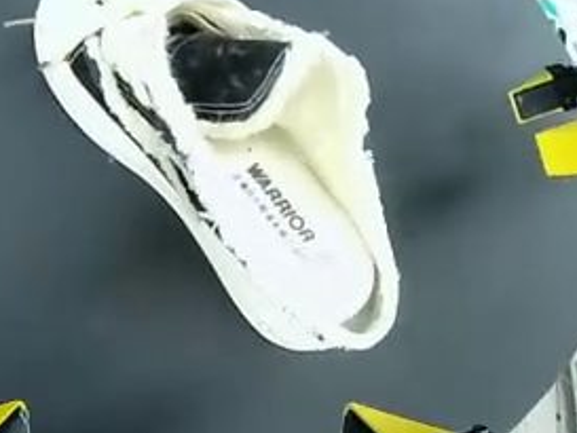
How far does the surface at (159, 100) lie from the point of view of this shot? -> Looks like 6 inches.
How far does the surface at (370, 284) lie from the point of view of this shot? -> Looks like 9 inches.
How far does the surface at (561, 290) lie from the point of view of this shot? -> Looks like 14 inches.
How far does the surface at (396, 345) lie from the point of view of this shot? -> Looks like 11 inches.
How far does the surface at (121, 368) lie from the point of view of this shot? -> Looks like 8 inches.
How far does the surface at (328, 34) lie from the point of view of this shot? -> Looks like 12 inches.
